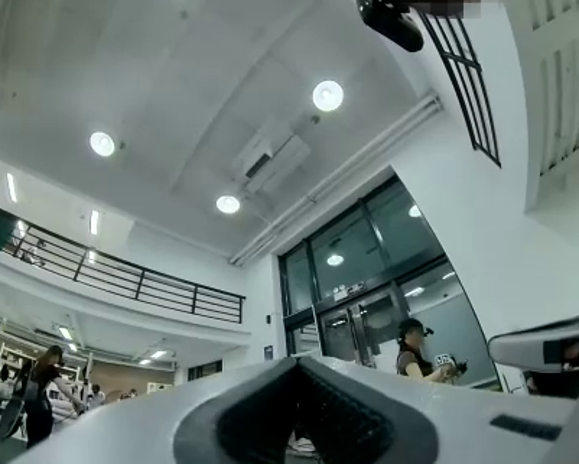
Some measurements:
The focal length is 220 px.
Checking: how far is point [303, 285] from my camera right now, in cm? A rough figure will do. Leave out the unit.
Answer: 510
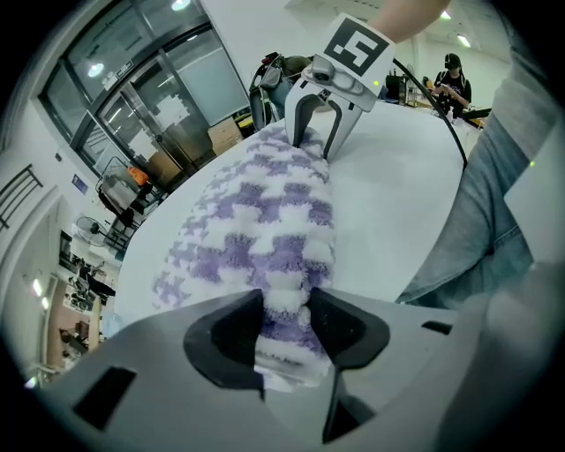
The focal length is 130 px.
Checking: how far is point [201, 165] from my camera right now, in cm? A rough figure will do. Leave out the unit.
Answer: 257
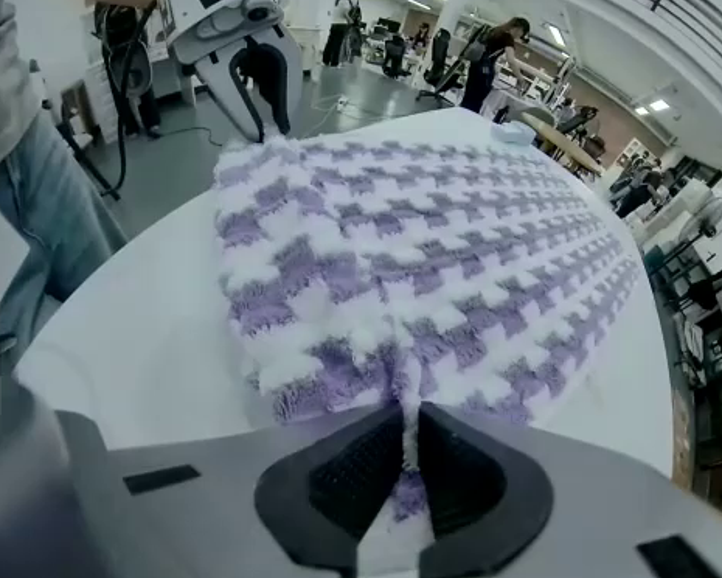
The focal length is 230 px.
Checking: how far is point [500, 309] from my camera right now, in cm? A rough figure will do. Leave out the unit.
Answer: 16
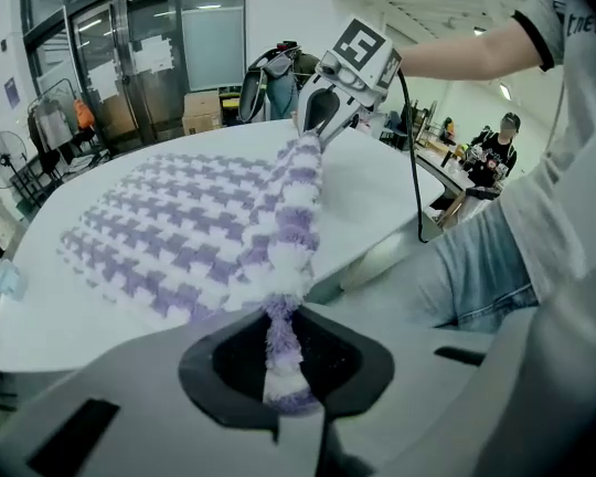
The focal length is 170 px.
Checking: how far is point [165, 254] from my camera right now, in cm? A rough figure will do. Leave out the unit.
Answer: 14
